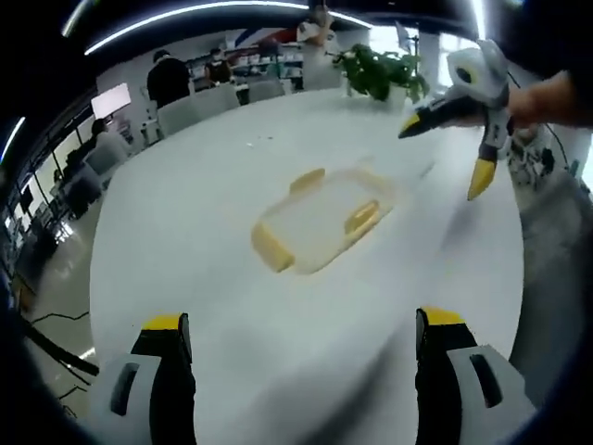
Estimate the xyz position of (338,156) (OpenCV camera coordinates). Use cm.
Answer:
(7.0, -12.9, 36.4)

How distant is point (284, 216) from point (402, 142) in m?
0.37

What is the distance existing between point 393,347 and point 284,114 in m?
0.72

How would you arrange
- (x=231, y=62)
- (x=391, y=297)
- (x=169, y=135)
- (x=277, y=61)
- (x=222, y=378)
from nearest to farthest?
(x=222, y=378) → (x=391, y=297) → (x=169, y=135) → (x=231, y=62) → (x=277, y=61)

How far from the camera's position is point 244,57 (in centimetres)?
310.6

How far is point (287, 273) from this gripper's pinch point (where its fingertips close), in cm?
7.2

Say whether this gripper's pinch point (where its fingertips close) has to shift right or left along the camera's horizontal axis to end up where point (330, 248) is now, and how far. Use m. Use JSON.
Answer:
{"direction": "right", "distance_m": 0.032}

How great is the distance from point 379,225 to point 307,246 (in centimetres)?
9.4

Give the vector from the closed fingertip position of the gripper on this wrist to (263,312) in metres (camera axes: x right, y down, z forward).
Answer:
(-0.034, 0.034, 0.042)

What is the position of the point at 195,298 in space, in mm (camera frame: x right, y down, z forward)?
(-115, 82, 177)

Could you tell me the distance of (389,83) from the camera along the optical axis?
569 mm

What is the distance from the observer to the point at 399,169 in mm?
322

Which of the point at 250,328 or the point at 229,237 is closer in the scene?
the point at 250,328

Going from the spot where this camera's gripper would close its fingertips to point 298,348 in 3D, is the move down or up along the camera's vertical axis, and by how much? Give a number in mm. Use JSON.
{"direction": "down", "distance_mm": 56}

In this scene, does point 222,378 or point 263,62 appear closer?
point 222,378

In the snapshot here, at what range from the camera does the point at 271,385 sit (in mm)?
118

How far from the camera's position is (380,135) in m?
0.44

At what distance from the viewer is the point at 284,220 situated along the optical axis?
9.60 inches

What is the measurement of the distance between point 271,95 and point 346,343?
90.48 inches

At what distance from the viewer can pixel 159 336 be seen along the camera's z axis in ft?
0.22

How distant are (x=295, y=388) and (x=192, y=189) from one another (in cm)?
35.4

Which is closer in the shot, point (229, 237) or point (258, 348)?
point (258, 348)

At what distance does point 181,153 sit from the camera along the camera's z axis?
1.607 feet

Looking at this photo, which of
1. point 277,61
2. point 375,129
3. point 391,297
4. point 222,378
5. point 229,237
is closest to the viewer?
point 222,378

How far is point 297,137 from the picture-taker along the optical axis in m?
0.45

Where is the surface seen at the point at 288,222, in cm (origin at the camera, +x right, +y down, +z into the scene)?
(-1.7, 0.1, 24.1)

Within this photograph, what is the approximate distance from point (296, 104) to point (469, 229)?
32.35 inches
